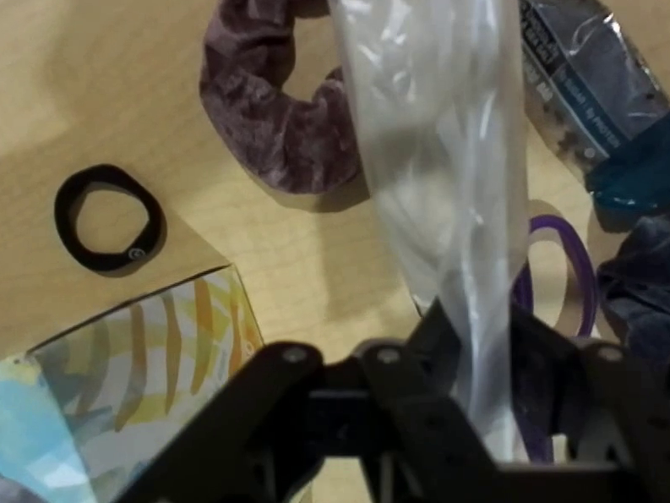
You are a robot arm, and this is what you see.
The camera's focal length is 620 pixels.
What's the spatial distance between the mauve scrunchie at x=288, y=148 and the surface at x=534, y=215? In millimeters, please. 104 mm.
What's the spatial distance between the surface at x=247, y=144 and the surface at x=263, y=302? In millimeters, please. 74 mm.
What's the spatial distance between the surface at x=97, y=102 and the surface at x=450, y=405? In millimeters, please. 248 mm.
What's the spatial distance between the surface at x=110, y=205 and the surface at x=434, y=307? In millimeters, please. 198 mm.
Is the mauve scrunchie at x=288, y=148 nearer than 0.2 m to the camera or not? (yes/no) No.
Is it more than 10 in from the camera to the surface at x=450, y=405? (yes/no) No.
